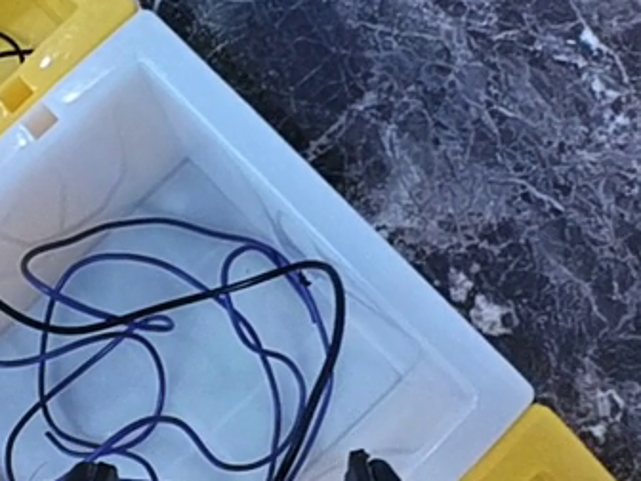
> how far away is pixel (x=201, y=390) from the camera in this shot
about 0.198 metres
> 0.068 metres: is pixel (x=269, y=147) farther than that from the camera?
yes
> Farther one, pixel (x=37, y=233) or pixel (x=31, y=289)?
pixel (x=31, y=289)
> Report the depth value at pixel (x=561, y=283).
about 0.212 metres
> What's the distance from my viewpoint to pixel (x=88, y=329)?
about 0.187 metres
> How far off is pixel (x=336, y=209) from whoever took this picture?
about 0.131 metres
